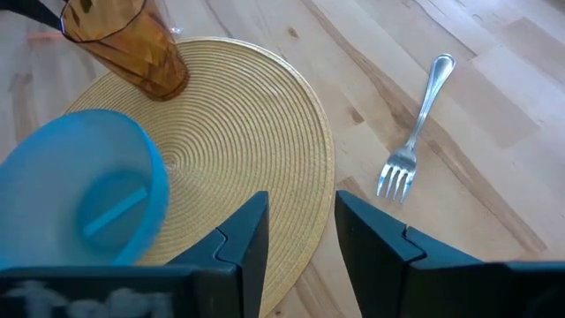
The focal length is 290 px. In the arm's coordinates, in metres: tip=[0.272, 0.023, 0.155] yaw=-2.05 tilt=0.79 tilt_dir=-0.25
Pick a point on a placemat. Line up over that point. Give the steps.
Placemat: pixel (255, 141)
Where the gripper would land: (334, 249)
Offset right in the image ~ -0.076 m
Offset up in the image ~ 0.112 m
Image right, in the arm's axes = (cos(yaw), sin(yaw)) = (cos(-2.05), sin(-2.05)) = (-0.461, -0.887)
Image up, in the arm's axes = (-sin(yaw), cos(yaw)) = (0.887, -0.461)
Move = offset right * image right + offset up * image up = -0.076 * (-0.461, -0.887) + 0.112 * (0.887, -0.461) = (0.134, 0.016) m
New position = tip + move = (0.272, 0.023) + (0.134, 0.016) = (0.406, 0.039) m
Length of the move = sqrt(0.134**2 + 0.016**2) = 0.135 m
Lined up to begin with (within 0.02 m)? 0.135 >= 0.02, so no
